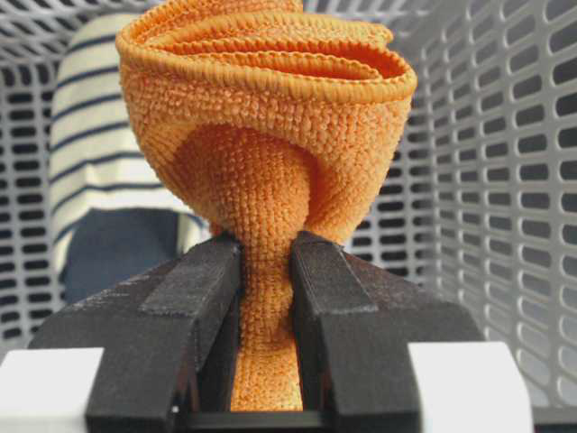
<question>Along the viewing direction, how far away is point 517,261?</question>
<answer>342mm</answer>
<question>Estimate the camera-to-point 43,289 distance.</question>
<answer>458mm</answer>
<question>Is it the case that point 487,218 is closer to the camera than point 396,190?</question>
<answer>Yes</answer>
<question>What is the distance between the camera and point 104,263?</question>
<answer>389mm</answer>
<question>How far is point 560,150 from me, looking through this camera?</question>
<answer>292mm</answer>
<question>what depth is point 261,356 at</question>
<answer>154mm</answer>
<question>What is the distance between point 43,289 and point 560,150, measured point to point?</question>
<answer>383mm</answer>
